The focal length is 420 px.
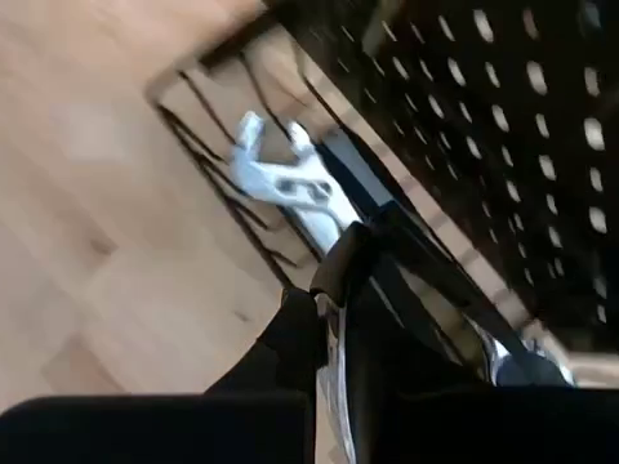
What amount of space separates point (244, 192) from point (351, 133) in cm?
8.3

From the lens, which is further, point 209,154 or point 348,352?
point 209,154

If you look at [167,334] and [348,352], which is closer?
[348,352]

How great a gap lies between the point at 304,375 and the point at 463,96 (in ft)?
0.52

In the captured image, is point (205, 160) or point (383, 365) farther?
point (205, 160)

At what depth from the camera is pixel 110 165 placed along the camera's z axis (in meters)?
0.28

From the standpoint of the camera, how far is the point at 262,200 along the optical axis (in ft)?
0.90

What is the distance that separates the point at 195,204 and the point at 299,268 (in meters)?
0.08

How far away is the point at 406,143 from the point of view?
0.821 ft

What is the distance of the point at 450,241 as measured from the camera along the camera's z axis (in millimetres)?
258

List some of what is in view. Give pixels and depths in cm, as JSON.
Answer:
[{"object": "silver wrench", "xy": [283, 174], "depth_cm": 24.2}]

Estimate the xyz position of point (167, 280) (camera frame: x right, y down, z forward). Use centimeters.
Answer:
(-9.2, 3.1, 26.4)

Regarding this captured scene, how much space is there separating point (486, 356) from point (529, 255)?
5.7 centimetres

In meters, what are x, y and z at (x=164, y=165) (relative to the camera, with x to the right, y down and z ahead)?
(-0.101, -0.046, 0.284)

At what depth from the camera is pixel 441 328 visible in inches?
9.10

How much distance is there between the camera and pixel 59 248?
269 mm

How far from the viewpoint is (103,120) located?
0.961 ft

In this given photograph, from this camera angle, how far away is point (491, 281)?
251 mm
